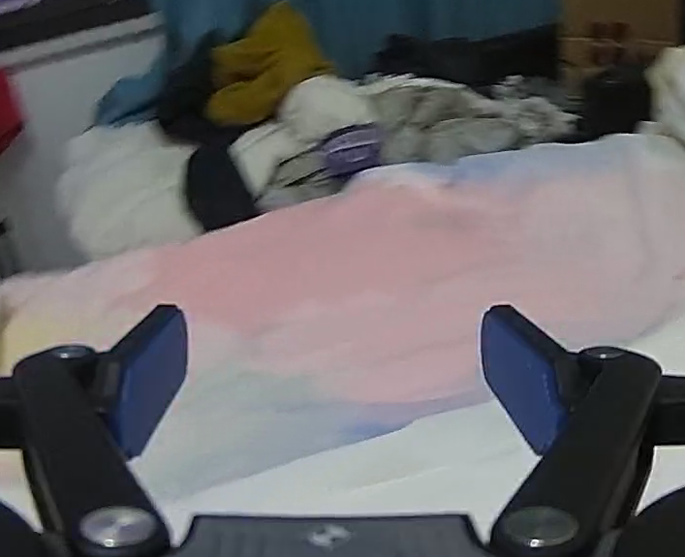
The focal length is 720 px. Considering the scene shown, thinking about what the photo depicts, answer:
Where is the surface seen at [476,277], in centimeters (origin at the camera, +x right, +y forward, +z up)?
(10.9, 58.4, 0.0)

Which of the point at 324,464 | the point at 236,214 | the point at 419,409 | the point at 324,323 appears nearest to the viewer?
the point at 324,464

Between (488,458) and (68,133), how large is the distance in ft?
5.286

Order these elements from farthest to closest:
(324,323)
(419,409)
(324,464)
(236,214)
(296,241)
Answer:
(236,214) → (296,241) → (324,323) → (419,409) → (324,464)

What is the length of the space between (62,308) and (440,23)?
1.409 metres

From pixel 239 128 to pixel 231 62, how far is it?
0.166m

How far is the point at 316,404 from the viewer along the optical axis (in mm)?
485

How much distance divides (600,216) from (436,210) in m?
0.156

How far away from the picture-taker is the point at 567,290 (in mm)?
541

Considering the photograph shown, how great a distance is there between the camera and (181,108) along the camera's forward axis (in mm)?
1418

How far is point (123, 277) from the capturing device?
676 millimetres

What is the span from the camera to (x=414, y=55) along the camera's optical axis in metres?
1.447

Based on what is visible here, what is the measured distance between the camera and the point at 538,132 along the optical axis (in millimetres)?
1377

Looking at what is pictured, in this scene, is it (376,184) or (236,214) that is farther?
(236,214)

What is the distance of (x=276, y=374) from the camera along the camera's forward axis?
0.527 meters

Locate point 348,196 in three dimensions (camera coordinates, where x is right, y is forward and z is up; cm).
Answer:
(0.6, 72.7, 8.3)

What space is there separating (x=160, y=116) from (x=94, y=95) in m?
0.391

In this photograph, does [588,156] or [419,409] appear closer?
[419,409]

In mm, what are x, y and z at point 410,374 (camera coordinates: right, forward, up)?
(46, 494, -67)

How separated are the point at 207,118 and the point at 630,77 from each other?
792mm

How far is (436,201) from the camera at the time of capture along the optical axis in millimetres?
692

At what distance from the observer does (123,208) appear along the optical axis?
122.6 cm

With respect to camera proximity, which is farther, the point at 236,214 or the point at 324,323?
the point at 236,214
